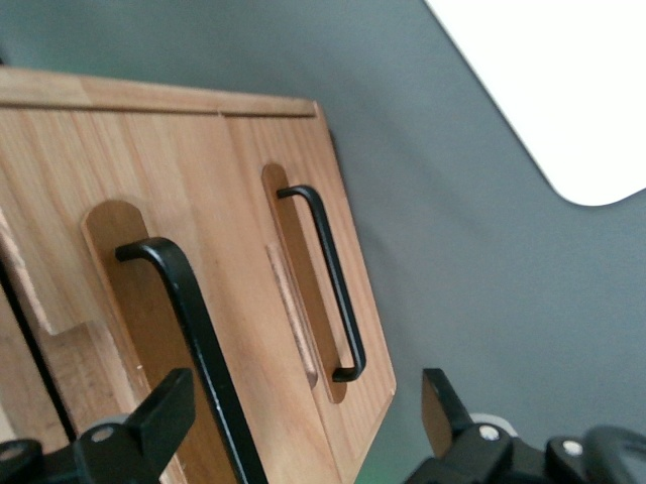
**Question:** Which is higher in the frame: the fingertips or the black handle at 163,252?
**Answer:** the black handle at 163,252

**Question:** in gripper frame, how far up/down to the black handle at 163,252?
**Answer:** up by 4.8 cm

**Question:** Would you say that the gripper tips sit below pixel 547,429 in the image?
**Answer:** no

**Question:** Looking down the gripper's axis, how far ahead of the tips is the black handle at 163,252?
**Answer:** about 1.1 cm

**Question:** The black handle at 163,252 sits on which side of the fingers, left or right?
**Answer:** left

